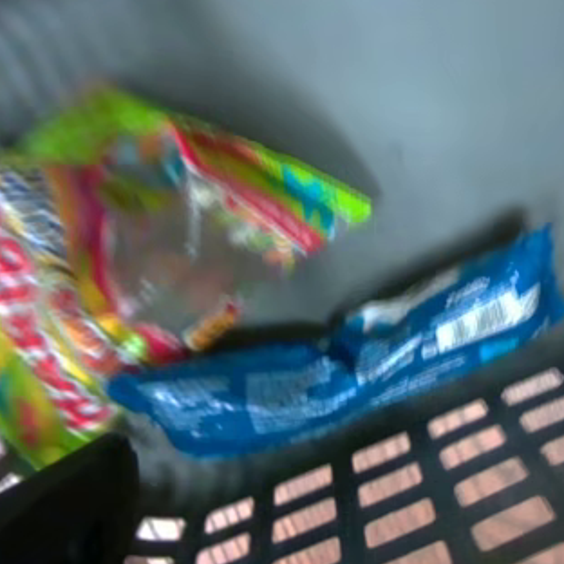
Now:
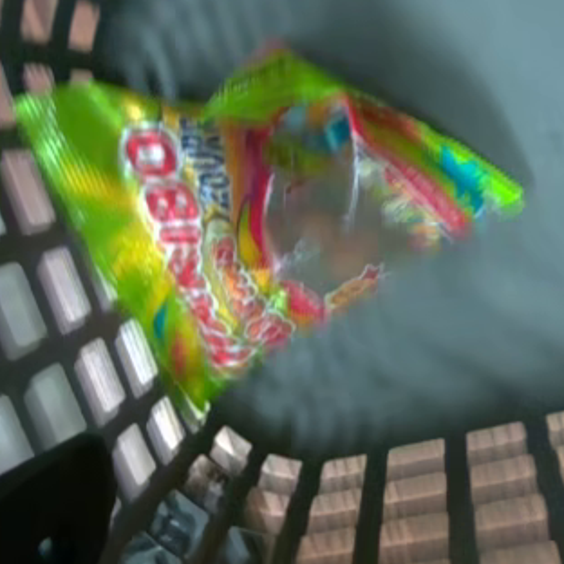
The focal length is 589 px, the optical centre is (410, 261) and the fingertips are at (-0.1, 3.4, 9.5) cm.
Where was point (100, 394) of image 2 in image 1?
out of view
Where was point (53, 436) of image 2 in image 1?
out of view
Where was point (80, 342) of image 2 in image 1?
out of view
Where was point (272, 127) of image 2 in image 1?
[103, 167]
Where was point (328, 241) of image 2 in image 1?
[176, 277]
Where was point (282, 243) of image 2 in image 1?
[127, 286]
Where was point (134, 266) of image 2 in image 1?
out of view
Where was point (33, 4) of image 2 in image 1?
out of view
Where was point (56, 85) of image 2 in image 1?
out of view
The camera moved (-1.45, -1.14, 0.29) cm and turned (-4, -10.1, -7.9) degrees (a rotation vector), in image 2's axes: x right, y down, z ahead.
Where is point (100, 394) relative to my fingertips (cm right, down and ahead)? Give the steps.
Match in image 1: out of view, so can't triangulate
Depth ≈ 21.2 cm
Right of the camera ≈ -11.3 cm
Down from the camera ≈ 4.9 cm
Offset = (right, down, depth) - fingertips = (-11.3, 4.9, 21.2) - (-0.1, 3.4, 9.5) = (-11.2, 1.5, 11.7) cm
If I closed now, would that point be between the fingertips? no
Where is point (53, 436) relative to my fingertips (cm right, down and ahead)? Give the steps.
Match in image 1: out of view, so can't triangulate
Depth ≈ 18.7 cm
Right of the camera ≈ -11.5 cm
Down from the camera ≈ 5.6 cm
Offset = (right, down, depth) - fingertips = (-11.5, 5.6, 18.7) - (-0.1, 3.4, 9.5) = (-11.4, 2.2, 9.2) cm
If I closed now, would that point be between the fingertips? no
